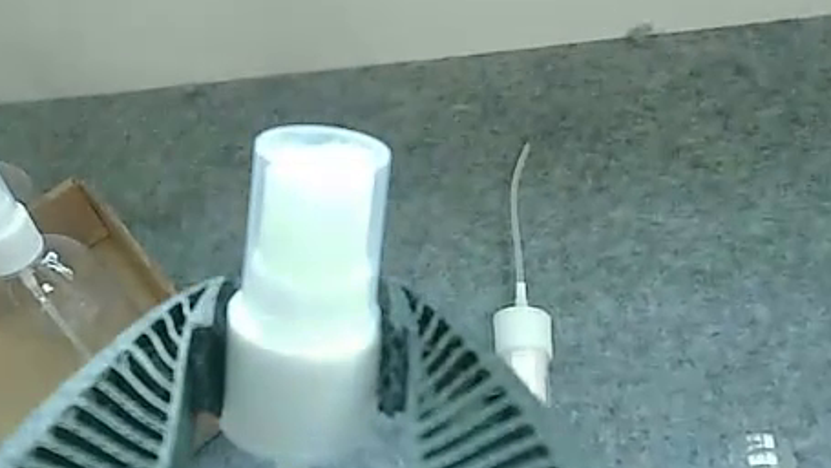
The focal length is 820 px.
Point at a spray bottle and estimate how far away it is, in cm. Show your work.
Position in the image: (304, 309)
Endpoints: (228, 350), (376, 359)
Size in pixels = √((376 - 228)² + (359 - 350)²) = 148 px
Physical size ≈ 2.1 cm
Distance = focal length × physical size / size in pixels = 820 × 2.1 / 148 = 11.6 cm
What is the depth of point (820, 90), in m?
0.38
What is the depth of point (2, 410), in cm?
38.0
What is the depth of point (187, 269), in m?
0.41
